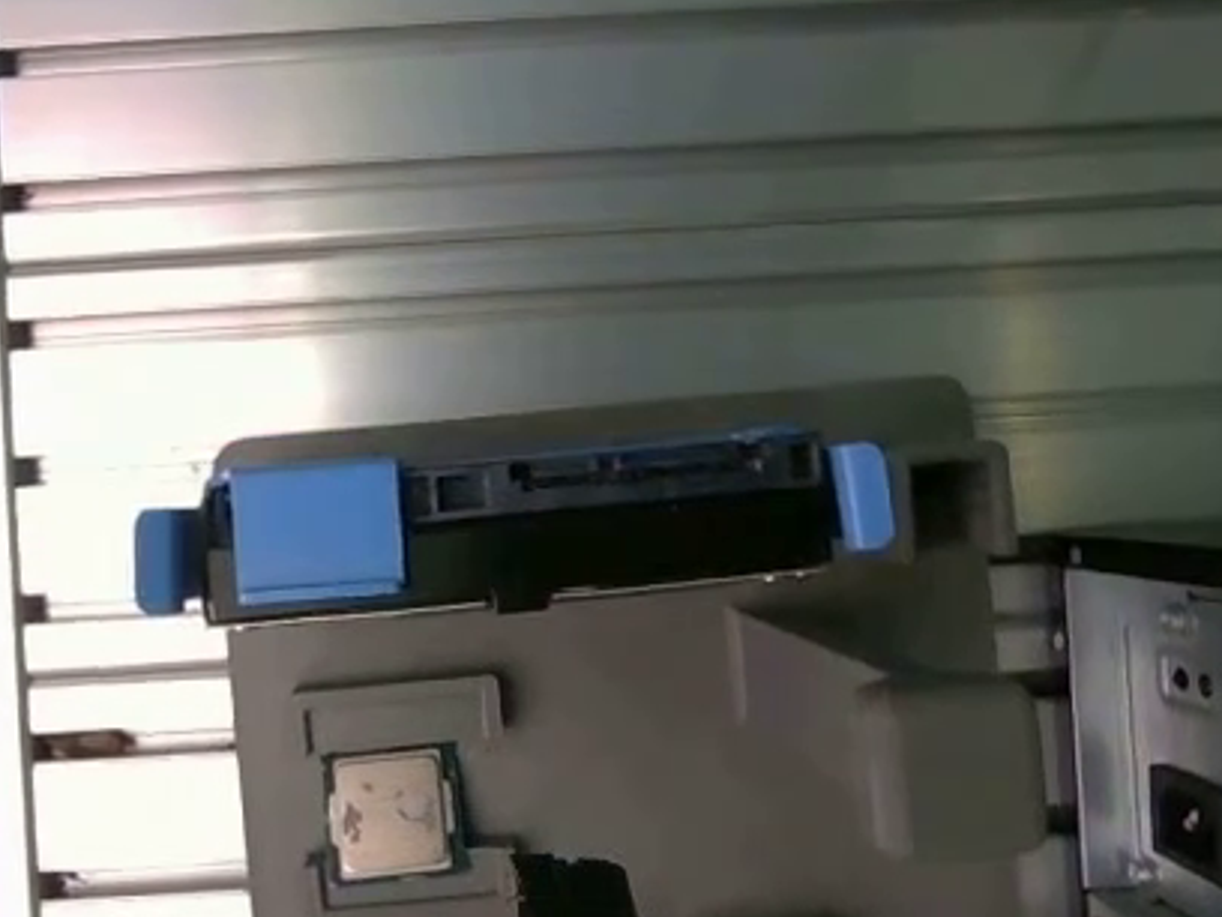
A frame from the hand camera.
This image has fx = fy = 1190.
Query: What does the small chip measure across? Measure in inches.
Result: Maybe 1.3 inches.
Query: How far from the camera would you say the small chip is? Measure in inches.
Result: 12.8 inches or so.
